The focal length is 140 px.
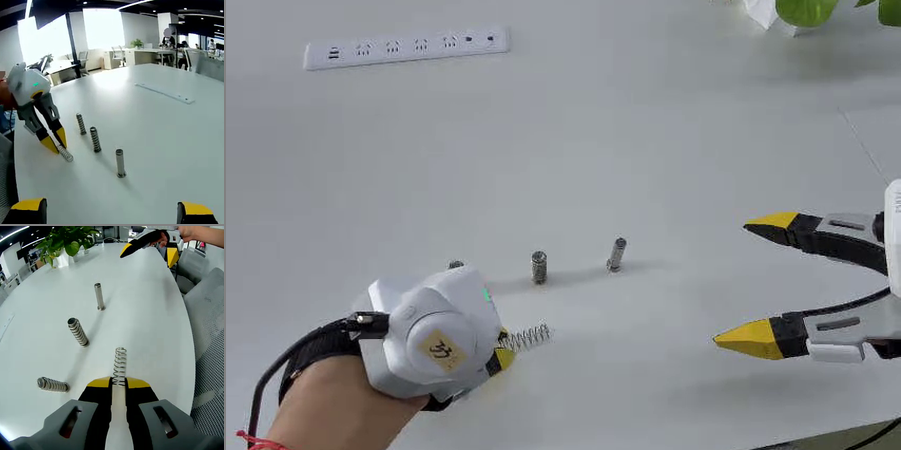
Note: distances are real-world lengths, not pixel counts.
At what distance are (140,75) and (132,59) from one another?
337.8 cm

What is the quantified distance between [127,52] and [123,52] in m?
0.366

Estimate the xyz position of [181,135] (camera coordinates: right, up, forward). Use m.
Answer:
(0.172, -0.053, 0.313)

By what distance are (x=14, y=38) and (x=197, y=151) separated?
4621 mm

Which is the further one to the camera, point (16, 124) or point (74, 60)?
point (74, 60)

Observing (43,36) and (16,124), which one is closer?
(16,124)

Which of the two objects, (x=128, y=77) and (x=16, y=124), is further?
(x=128, y=77)

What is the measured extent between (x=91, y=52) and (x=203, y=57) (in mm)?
4193

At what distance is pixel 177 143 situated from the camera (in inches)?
11.43

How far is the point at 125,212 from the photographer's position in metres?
0.167

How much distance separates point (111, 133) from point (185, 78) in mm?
710

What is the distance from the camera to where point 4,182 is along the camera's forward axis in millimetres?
216

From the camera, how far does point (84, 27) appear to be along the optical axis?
13.227 ft

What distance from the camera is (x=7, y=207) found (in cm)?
16.5

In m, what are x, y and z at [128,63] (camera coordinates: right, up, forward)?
(0.506, 1.477, 4.136)

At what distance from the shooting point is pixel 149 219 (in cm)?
15.2

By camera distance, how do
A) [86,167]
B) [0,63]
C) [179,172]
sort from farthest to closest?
1. [0,63]
2. [86,167]
3. [179,172]

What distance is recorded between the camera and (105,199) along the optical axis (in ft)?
0.627

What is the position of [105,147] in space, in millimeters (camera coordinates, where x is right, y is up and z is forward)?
(-14, -79, 302)

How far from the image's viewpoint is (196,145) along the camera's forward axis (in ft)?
0.902

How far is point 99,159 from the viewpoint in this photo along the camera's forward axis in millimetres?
273

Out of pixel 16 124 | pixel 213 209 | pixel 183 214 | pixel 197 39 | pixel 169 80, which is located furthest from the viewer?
pixel 197 39

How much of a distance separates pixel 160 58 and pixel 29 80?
4.626 meters
